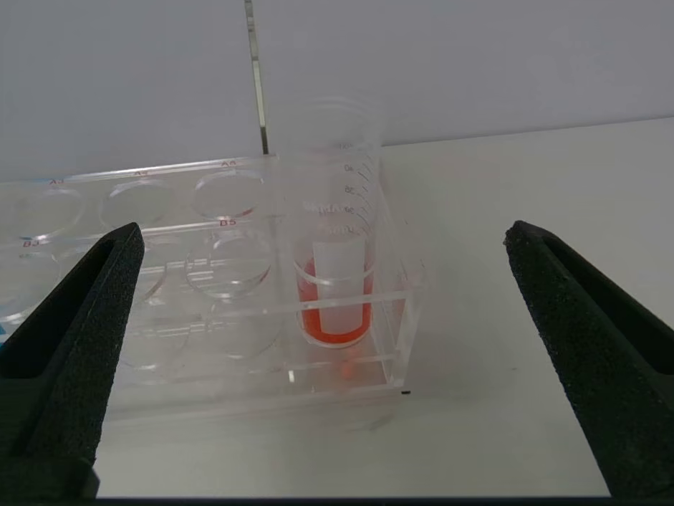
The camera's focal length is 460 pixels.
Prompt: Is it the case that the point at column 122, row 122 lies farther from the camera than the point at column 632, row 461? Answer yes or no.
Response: Yes.

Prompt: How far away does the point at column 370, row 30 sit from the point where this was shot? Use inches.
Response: That's 10.8 inches.

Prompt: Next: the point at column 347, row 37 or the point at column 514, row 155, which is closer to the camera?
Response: The point at column 347, row 37 is nearer the lens.

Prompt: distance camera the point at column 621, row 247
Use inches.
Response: The point at column 621, row 247 sits about 11.2 inches away.

